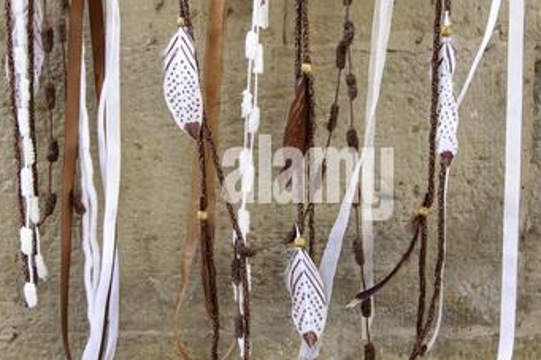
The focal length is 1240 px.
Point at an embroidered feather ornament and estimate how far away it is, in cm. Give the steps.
Location: (448, 97)
Endpoints: (446, 13), (448, 164)
Span in the image = sqrt((448 - 446)^2 + (164 - 13)^2) = 151 px
Real span: about 9.6 cm
Depth = focal length * real span / span in the image = 1240 * 9.6 / 151 = 78.8 cm
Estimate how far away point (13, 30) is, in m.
0.810
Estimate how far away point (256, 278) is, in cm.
86.7
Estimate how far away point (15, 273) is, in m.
0.862
